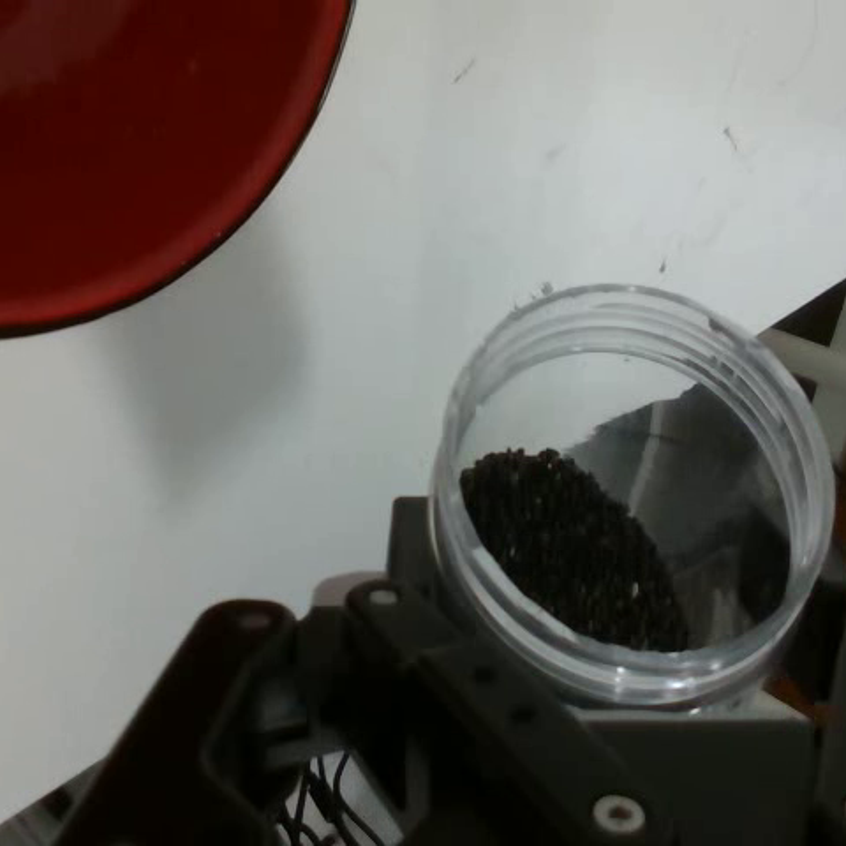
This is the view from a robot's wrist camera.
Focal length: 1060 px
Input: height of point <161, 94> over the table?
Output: roughly 0.035 m
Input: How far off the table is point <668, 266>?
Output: roughly 0.000 m
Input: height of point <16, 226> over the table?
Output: roughly 0.042 m
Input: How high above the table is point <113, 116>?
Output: roughly 0.029 m
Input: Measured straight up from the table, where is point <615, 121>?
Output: roughly 0.000 m
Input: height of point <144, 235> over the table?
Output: roughly 0.055 m
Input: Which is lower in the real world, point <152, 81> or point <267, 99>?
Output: point <152, 81>
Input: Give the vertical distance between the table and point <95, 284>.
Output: roughly 0.059 m
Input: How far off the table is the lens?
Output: roughly 0.244 m
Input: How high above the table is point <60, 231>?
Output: roughly 0.046 m
